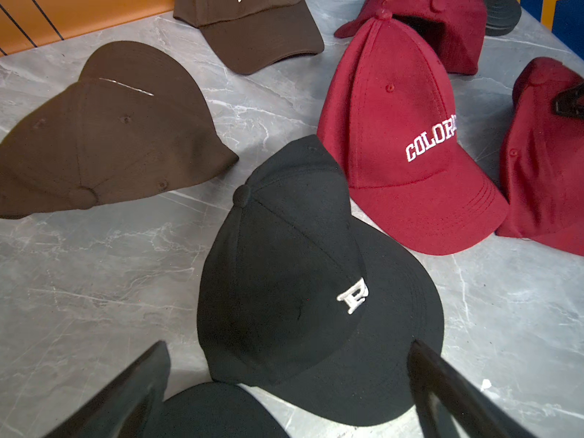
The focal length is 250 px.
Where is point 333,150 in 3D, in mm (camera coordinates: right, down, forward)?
(43, -67, 253)

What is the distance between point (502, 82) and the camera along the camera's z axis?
1.220 ft

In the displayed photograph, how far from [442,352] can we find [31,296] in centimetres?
39.4

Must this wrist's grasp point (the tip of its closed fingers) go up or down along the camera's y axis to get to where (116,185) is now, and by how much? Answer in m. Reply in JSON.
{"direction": "up", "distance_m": 0.073}

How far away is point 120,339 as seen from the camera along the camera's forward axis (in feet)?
0.732

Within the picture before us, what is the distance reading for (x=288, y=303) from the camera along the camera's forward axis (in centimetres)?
16.2

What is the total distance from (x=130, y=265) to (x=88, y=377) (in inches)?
3.58

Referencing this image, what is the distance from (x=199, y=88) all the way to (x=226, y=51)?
0.064 meters

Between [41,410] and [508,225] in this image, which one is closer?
[41,410]

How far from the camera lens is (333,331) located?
7.60 inches

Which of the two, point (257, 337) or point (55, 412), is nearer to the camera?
point (257, 337)

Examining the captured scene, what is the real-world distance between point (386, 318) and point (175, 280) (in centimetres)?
20.6

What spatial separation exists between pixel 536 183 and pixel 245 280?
30.7 cm

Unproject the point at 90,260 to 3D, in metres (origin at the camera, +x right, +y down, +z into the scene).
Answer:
(-0.199, 0.038, 0.242)

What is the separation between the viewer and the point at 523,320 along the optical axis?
25.8 cm

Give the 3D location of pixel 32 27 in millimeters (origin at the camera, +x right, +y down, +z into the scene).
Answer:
(-352, -243, 326)

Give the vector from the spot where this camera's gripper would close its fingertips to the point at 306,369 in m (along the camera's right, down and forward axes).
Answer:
(0.012, 0.076, 0.122)

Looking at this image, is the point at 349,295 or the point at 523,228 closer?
the point at 349,295

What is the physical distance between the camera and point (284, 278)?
0.158 m

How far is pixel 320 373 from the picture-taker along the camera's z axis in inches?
8.65

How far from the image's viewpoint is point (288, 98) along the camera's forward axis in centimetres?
32.8

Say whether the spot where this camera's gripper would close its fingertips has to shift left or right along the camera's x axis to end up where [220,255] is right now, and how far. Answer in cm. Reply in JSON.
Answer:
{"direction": "left", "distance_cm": 4.9}

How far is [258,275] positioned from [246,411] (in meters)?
0.127

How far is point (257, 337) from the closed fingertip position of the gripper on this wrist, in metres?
0.080

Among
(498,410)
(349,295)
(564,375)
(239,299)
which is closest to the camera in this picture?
(498,410)

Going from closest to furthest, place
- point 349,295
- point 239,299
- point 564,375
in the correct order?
point 239,299 → point 349,295 → point 564,375

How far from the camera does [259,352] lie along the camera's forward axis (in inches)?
6.94
